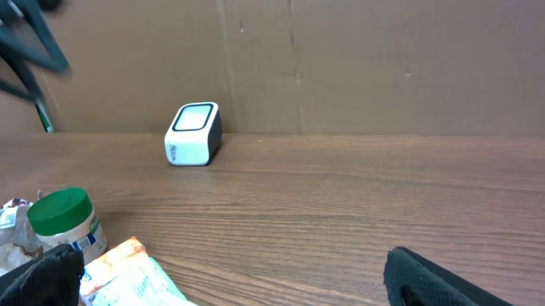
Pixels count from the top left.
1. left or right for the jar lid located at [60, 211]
I'd say left.
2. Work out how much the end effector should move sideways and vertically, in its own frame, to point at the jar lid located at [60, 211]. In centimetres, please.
It's 20.4 centimetres left and 13.5 centimetres down.
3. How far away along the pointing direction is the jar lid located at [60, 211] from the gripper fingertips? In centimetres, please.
21.0 centimetres forward.
